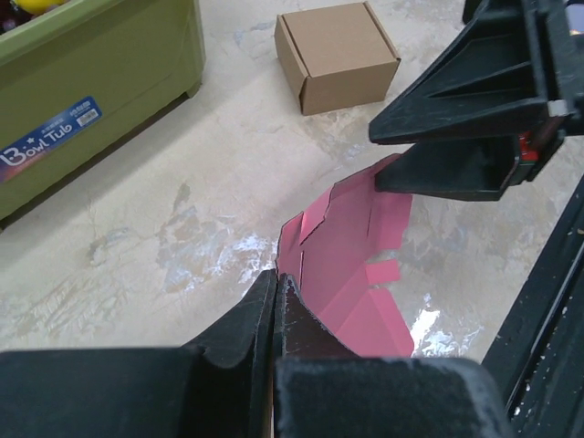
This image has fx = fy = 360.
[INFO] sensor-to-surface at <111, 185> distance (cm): 37.0
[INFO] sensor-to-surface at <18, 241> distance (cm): 33.9
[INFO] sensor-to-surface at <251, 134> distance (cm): 40.9
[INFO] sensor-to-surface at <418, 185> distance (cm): 24.4
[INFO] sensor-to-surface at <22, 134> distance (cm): 27.7
